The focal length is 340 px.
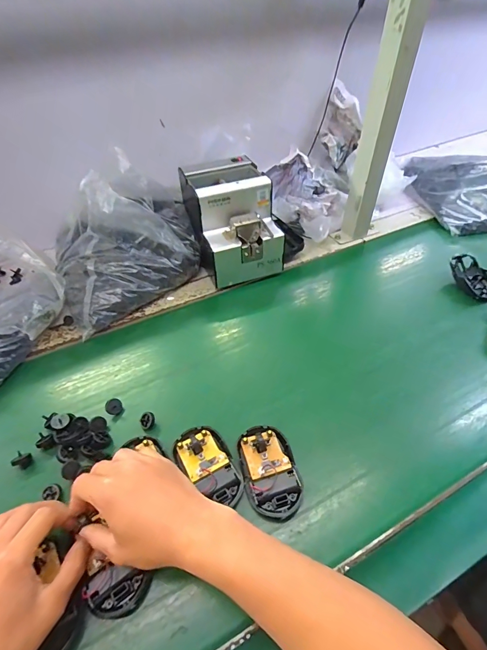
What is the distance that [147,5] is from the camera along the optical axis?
578mm

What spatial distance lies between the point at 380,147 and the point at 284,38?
0.357 meters

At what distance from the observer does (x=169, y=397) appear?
0.462 m

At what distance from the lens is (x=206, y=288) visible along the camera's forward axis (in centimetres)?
59.1

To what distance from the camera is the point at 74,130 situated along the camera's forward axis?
717 millimetres

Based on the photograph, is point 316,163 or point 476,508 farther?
point 316,163

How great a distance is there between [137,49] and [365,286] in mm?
582

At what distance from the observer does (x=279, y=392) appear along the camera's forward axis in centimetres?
52.3

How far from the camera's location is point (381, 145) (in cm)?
55.7

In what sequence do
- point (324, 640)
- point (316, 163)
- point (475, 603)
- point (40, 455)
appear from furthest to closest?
point (316, 163), point (475, 603), point (40, 455), point (324, 640)

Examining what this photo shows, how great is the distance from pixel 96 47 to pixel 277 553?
73.2cm

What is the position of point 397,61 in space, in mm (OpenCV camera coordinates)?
(213, -366, 477)

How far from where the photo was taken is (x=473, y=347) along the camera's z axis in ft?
1.625

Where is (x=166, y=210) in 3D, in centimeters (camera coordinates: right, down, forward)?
(-13.9, -20.6, 61.9)

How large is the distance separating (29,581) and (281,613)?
0.191m

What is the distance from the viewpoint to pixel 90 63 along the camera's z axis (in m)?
0.557

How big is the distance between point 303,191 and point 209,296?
12.47 inches

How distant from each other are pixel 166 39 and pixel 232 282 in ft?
1.515

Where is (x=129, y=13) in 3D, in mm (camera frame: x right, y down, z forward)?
(-188, -511, 564)

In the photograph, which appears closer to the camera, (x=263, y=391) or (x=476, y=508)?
(x=476, y=508)

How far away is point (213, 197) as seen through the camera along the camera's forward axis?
0.529 metres

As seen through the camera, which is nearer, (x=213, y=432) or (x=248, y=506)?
(x=248, y=506)

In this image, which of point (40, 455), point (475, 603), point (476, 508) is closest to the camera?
point (476, 508)
